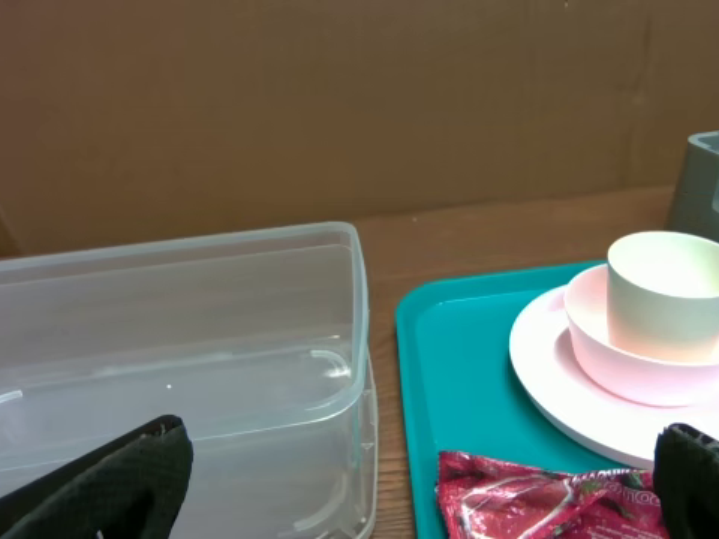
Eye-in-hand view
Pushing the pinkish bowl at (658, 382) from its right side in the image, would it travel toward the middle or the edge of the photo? The middle.
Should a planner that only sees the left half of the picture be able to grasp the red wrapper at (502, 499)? No.
